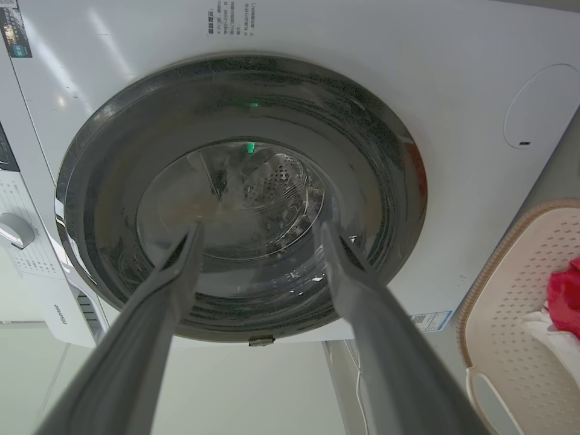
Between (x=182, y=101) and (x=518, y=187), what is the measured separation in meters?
0.54

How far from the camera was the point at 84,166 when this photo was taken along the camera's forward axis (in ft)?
1.03

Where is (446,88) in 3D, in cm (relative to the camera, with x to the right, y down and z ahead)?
(19.6, -16.2, 39.2)

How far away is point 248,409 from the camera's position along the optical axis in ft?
4.69

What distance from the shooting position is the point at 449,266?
615 mm

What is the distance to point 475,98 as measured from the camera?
40.9 centimetres

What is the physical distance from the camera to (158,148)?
0.32 meters

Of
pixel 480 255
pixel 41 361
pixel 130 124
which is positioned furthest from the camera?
pixel 41 361

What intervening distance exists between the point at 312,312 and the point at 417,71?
42.2cm

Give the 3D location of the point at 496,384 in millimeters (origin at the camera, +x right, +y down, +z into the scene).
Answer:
(311, 252, 472)

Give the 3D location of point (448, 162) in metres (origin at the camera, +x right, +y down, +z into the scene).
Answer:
(0.231, -0.081, 0.462)

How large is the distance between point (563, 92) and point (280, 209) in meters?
0.42

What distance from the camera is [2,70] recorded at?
294 millimetres

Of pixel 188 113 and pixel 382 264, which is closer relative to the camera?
pixel 188 113

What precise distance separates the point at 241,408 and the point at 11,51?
159.3cm

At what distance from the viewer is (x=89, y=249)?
1.258 ft

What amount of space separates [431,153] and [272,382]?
1.47m

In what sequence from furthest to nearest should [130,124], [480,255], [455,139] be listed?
[480,255] → [455,139] → [130,124]

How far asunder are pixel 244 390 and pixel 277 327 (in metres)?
1.13

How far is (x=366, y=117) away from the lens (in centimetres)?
34.3

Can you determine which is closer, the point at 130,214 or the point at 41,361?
the point at 130,214

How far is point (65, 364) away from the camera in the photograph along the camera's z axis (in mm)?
1251

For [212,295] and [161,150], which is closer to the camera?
[161,150]
